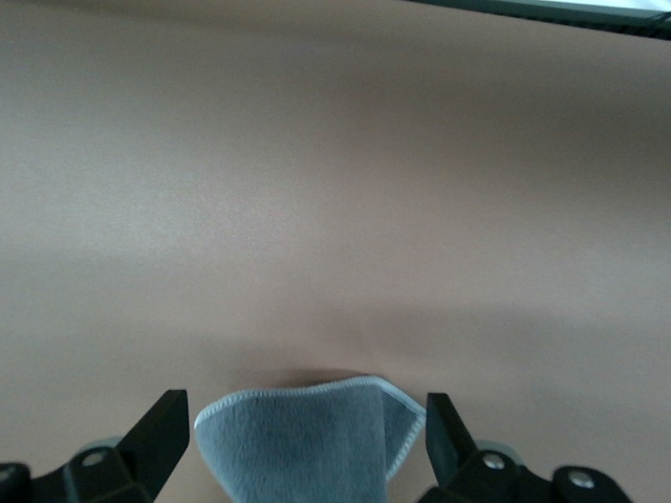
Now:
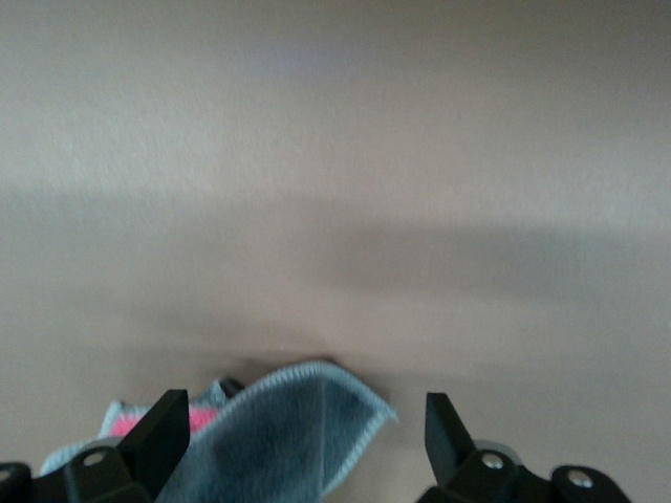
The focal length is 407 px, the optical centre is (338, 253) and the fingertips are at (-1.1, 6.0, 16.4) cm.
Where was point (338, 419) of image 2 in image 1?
[391, 422]
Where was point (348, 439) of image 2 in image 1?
[399, 438]
